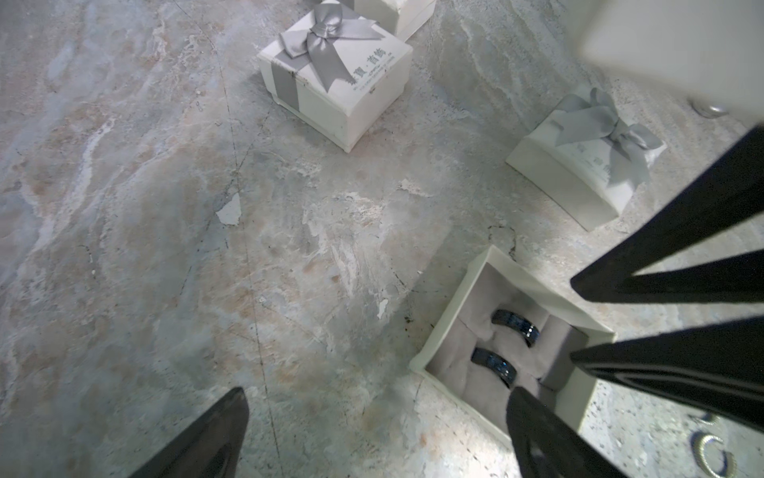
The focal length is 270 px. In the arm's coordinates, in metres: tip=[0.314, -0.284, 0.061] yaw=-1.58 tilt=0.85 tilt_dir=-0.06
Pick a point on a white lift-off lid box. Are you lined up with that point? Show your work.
White lift-off lid box: at (574, 395)
Where the gripper would land, going straight down: (371, 382)
Error right in the image ≈ 0.108 m
Error up in the image ≈ -0.006 m
Image right, in the arm's axes = (cos(yaw), sin(yaw)) = (cos(-1.58), sin(-1.58)) = (-0.009, -1.000)
Image up, in the arm's axes = (-sin(yaw), cos(yaw)) = (1.000, -0.009)
Move = error right * image right + error up * image up = 0.108 * (-0.009, -1.000) + (-0.006) * (1.000, -0.009) = (-0.007, -0.108) m
Goal = tip + move = (0.314, -0.284) + (-0.007, -0.108) = (0.307, -0.392) m
Length of the move = sqrt((-0.007)^2 + (-0.108)^2) = 0.108 m
Lined up (within 0.02 m)? 0.108 >= 0.02, so no
